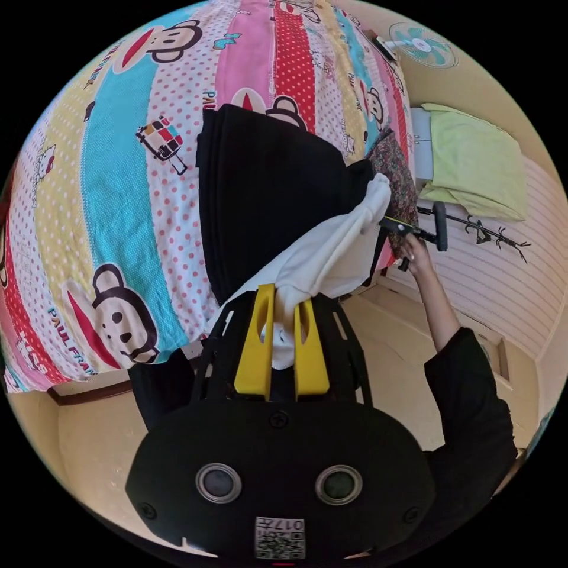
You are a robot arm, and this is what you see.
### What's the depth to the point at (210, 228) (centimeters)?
Somewhere near 22.7cm.

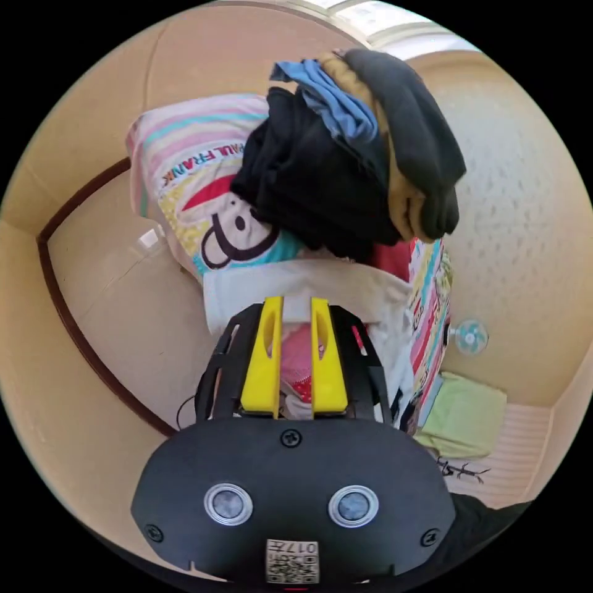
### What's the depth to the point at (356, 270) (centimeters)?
Somewhere near 39.5cm.

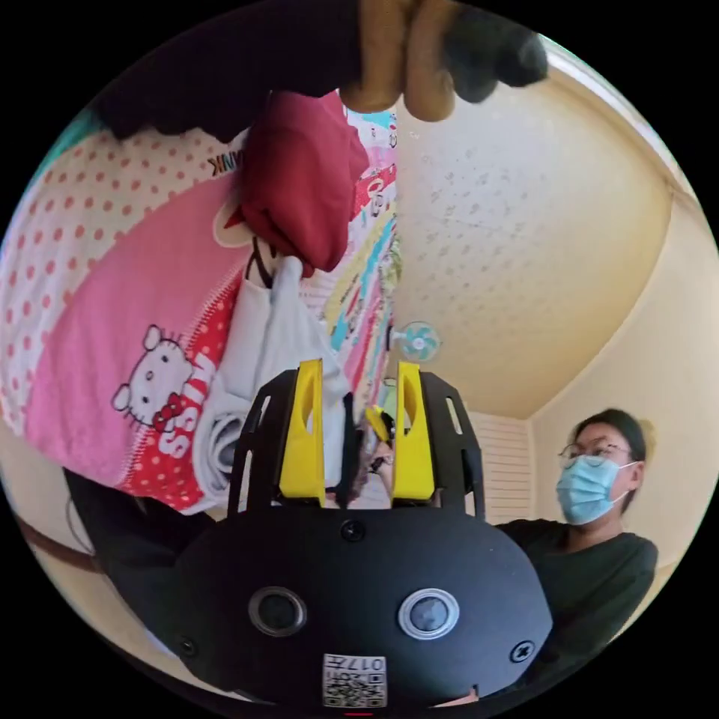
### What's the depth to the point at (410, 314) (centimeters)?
Somewhere near 192.1cm.

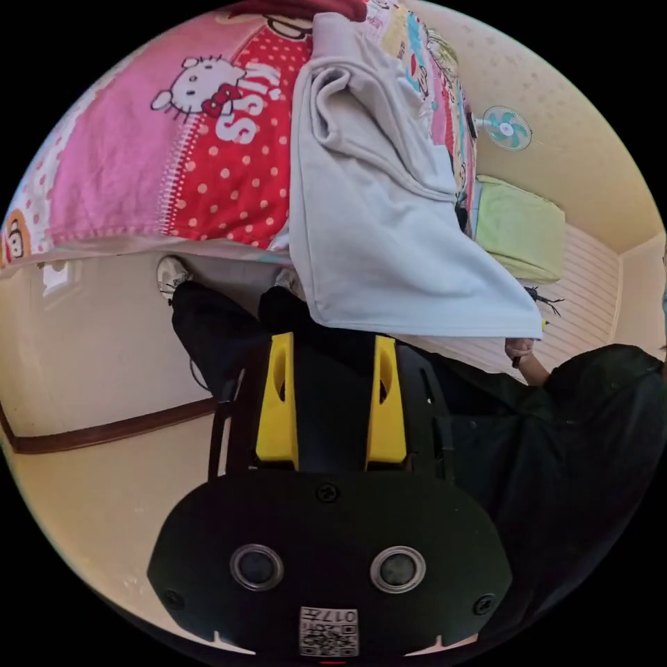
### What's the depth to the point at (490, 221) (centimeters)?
Somewhere near 150.2cm.

